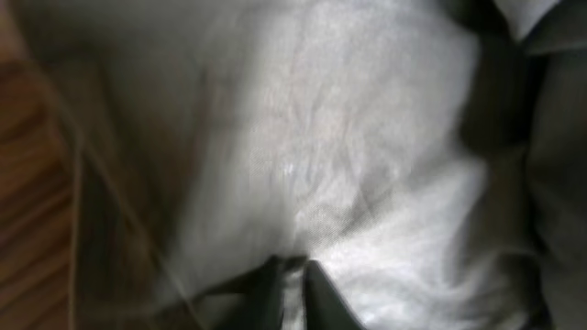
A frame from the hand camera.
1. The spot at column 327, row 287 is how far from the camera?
In camera coordinates, the spot at column 327, row 287 has a depth of 0.072 metres.
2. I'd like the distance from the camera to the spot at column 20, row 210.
Looking through the camera, the spot at column 20, row 210 is about 0.068 metres away.
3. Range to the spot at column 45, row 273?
The camera sees the spot at column 45, row 273 at a depth of 0.073 metres.
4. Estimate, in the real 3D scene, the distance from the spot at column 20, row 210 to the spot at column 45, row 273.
Going straight from the spot at column 20, row 210 to the spot at column 45, row 273 covers 0.017 metres.
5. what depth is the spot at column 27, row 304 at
Measured from the camera, the spot at column 27, row 304 is 0.073 metres away.
